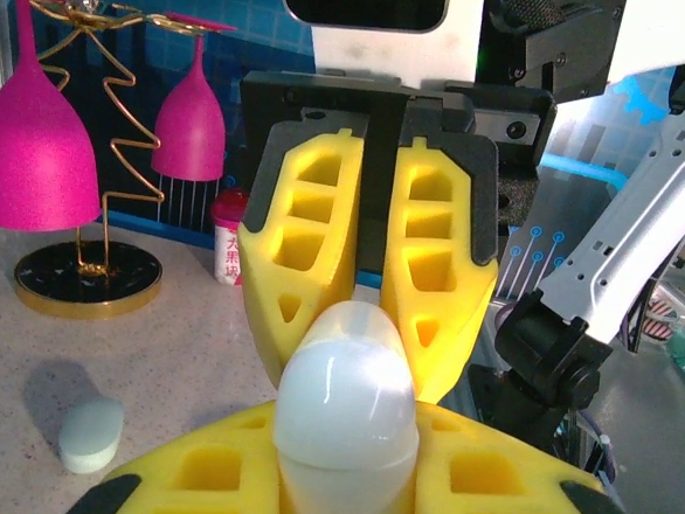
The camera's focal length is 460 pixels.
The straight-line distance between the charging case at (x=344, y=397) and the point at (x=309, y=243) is 5.4 centimeters.
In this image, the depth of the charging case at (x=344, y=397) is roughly 6.1 centimeters.
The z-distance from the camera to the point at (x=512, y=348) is 41.1 centimeters.
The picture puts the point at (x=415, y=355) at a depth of 9.0 centimeters.
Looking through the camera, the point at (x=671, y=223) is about 36.0 centimeters away.
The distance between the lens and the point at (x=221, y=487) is 7.0 centimeters.
